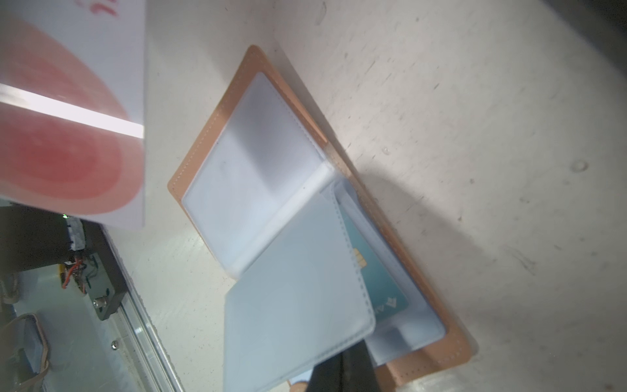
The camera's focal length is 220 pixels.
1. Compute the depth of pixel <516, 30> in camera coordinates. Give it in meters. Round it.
0.07 m.
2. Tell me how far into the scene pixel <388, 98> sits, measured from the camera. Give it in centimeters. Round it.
9 cm.
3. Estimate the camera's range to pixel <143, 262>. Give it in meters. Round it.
0.21 m.
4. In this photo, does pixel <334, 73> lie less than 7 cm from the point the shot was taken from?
No.
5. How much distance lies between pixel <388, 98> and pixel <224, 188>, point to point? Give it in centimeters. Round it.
10 cm.
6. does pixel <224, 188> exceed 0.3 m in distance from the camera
No.
